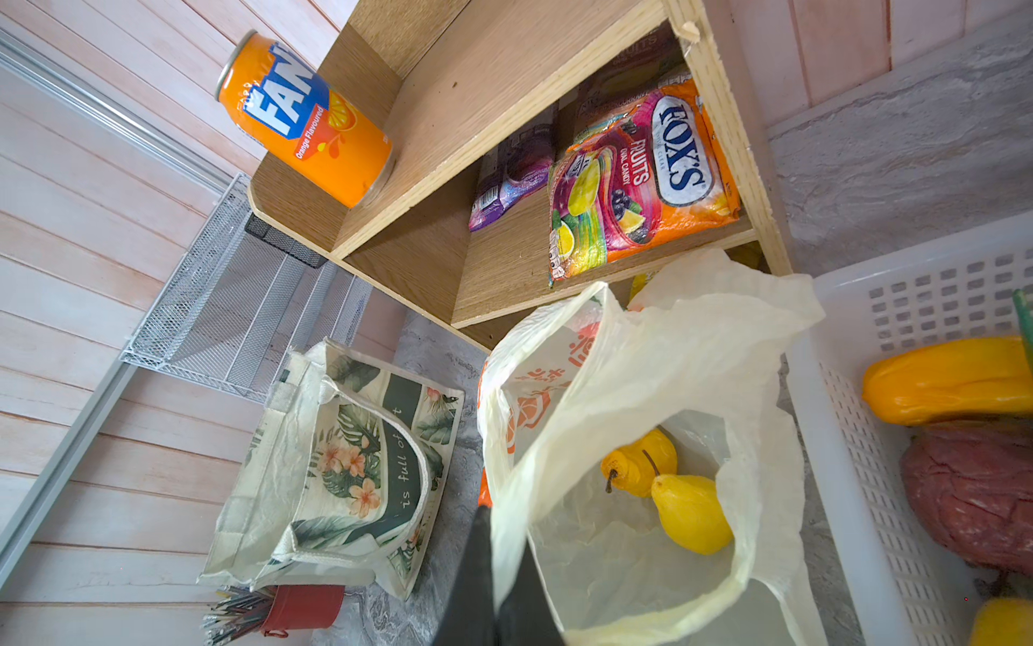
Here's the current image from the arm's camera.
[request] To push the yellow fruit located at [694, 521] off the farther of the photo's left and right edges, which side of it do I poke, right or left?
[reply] right
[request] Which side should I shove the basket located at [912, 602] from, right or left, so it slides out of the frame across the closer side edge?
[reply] left
